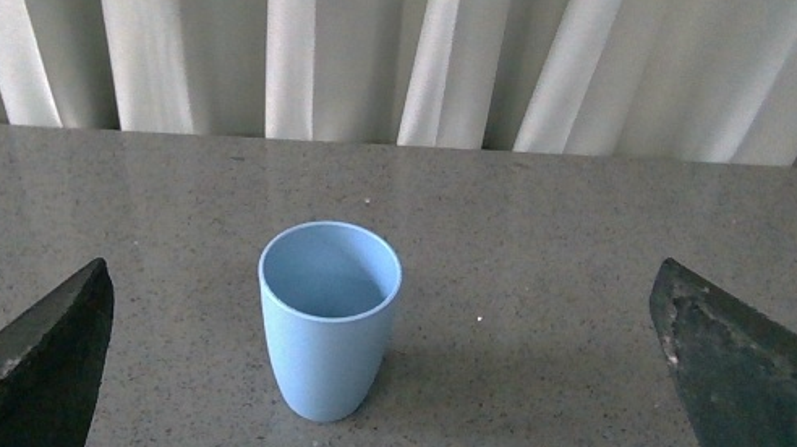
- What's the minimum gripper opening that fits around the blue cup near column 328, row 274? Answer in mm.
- Close to 68 millimetres.
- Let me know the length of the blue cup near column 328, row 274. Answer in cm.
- My estimate is 11.8 centimetres.
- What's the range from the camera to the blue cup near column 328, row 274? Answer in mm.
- Around 404 millimetres.
